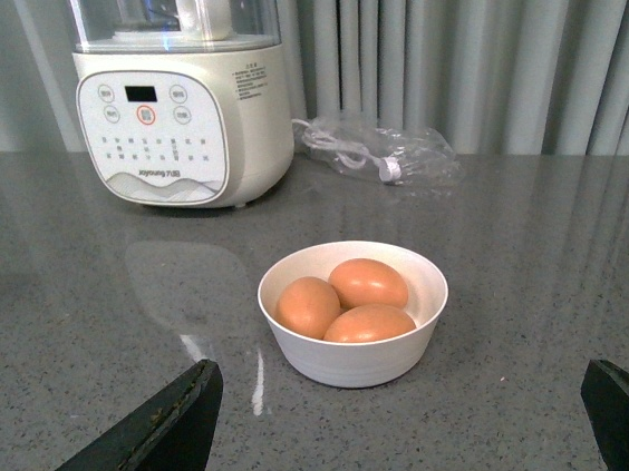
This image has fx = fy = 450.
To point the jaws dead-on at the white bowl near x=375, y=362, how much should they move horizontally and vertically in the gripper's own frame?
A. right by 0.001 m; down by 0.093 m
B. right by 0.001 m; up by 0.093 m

A

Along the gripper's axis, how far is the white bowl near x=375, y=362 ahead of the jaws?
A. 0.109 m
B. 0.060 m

A

